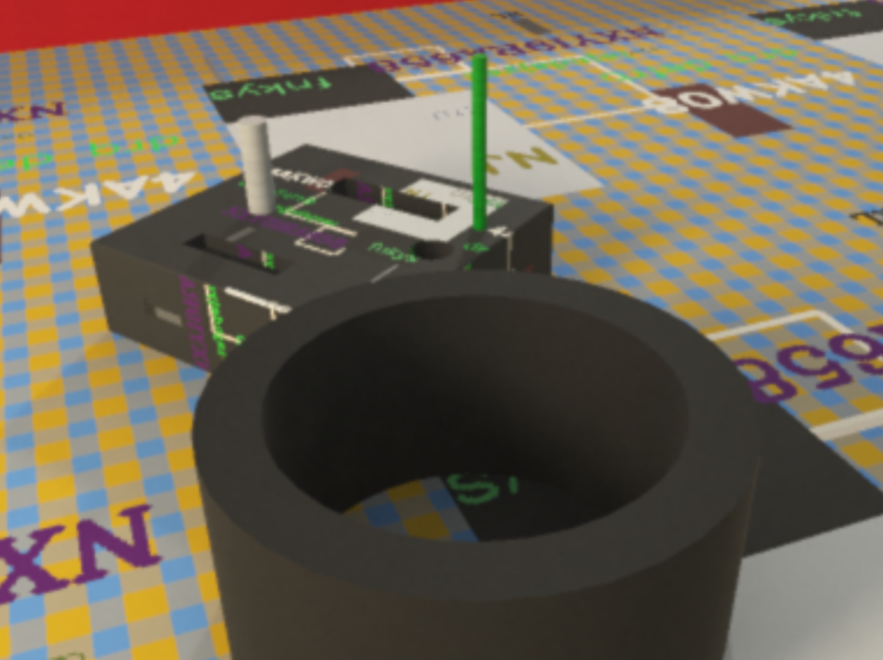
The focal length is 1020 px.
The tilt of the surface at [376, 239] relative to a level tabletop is 0 degrees.
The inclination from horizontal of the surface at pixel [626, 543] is 0 degrees.
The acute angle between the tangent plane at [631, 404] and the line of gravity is 0 degrees.
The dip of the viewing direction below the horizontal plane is 31 degrees.
